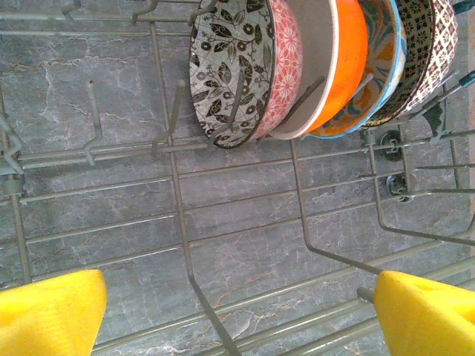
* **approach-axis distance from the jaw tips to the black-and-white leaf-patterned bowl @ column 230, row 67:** 20.2 centimeters
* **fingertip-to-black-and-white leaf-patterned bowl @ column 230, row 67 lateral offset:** 0.9 centimeters to the left
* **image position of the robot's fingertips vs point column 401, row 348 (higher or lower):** higher
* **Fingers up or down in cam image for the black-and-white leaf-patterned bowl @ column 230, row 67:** up
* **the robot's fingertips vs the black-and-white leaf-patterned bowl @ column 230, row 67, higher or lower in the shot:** lower
